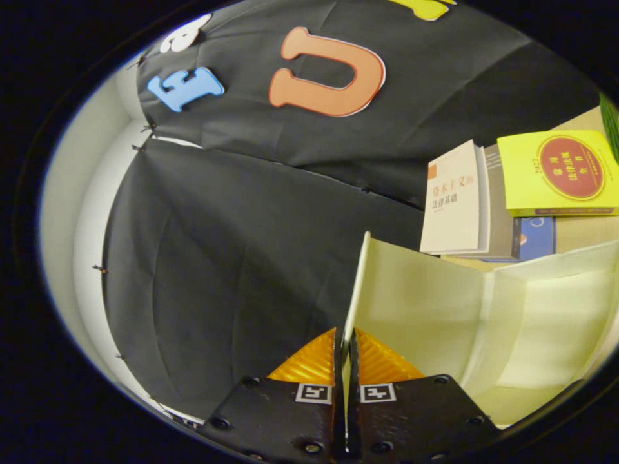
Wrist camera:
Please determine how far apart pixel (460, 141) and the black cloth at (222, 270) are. 97.2 centimetres
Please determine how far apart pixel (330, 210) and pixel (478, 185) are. 53.3 centimetres
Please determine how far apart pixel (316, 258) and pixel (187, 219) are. 59.1 centimetres
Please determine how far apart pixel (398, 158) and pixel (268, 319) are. 83.1 centimetres
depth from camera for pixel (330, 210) 76.9 centimetres
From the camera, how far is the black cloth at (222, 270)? 78.7 centimetres
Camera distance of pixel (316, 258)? 77.5 centimetres
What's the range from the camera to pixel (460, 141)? 40.0 centimetres
